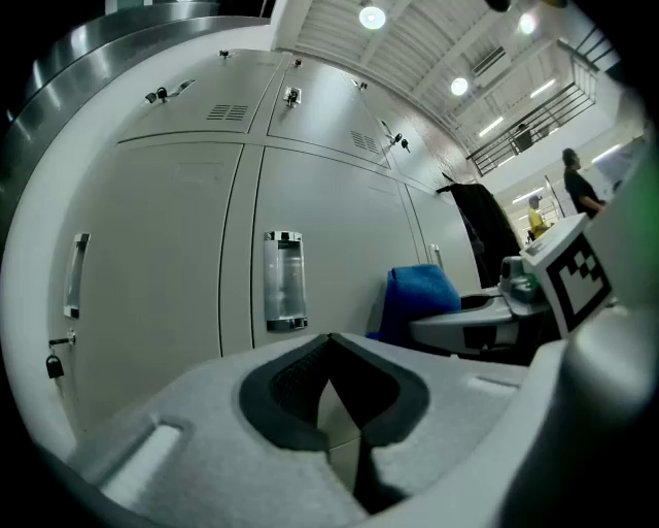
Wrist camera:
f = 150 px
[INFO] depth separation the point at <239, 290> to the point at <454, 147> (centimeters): 275
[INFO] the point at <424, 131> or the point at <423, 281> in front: point at <423, 281>
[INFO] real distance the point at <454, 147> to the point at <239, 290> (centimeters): 533
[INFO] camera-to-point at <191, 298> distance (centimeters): 12
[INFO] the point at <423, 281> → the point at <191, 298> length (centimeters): 24
